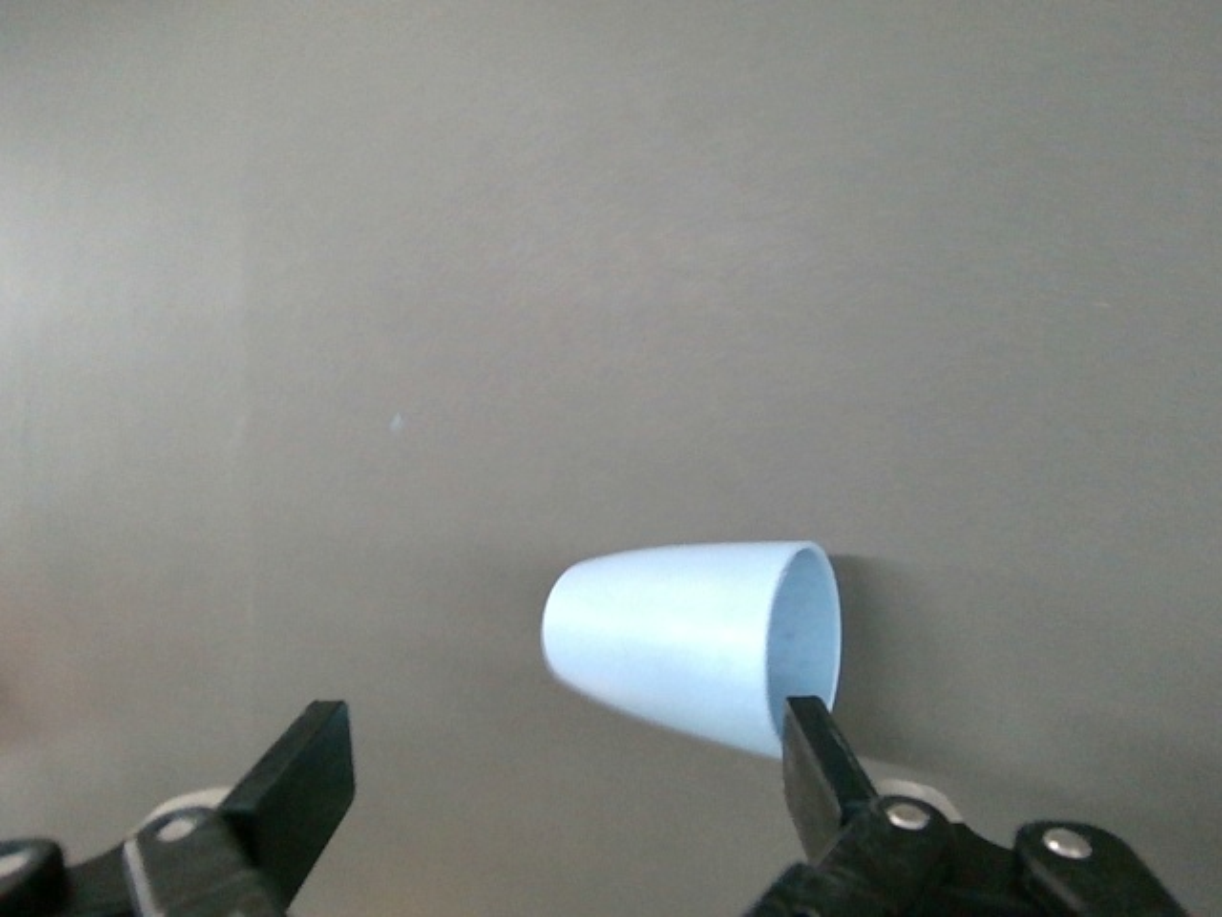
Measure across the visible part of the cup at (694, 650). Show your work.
Actual size ≈ 11.9 cm
Opposite edges: (543, 650), (841, 650)
Apparent size = 841 - 543 = 298 px
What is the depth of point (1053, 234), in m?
0.258
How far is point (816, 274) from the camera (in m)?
0.300
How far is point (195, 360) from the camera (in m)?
0.508
